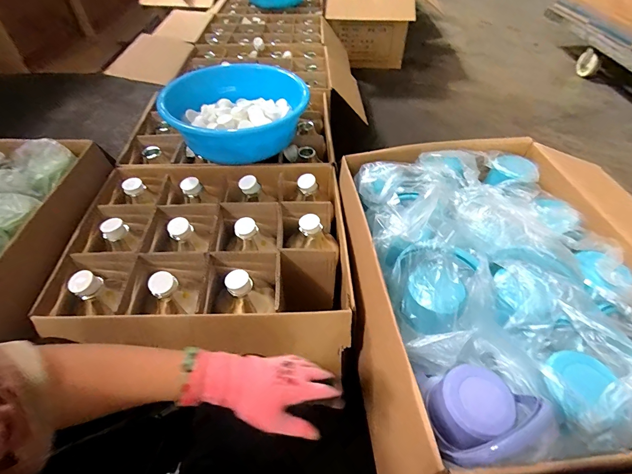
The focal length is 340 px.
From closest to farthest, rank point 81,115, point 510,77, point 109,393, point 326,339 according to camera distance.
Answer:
point 109,393, point 326,339, point 81,115, point 510,77

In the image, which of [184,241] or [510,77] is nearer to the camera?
[184,241]

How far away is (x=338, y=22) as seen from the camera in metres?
1.904

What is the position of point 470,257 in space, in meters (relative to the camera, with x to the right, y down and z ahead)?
(0.265, 0.035, 0.577)

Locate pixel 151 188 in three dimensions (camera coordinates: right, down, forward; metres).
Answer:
(-0.446, -0.131, 0.909)

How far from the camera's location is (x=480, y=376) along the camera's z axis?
0.484 m

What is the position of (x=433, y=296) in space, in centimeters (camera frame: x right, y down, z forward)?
(19.5, 9.9, 55.4)

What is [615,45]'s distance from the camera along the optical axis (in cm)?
185.0

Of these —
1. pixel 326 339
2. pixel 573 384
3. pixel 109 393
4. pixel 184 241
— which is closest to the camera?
pixel 109 393

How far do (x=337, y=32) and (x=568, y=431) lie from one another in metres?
2.101

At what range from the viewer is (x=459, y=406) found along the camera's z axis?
1.552 feet

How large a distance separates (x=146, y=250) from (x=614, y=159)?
1.889 meters

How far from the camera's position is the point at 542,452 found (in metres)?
0.440

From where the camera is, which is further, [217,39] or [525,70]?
[525,70]

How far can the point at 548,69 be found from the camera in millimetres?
2110

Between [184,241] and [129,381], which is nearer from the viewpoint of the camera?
[129,381]

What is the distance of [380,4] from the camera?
1820mm

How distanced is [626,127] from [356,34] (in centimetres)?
146.8

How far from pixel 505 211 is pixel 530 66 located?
7.033 feet

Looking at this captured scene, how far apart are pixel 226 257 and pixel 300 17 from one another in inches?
63.14

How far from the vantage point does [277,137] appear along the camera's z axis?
871 millimetres

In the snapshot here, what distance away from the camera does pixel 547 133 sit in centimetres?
164.7

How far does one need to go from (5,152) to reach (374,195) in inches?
35.23
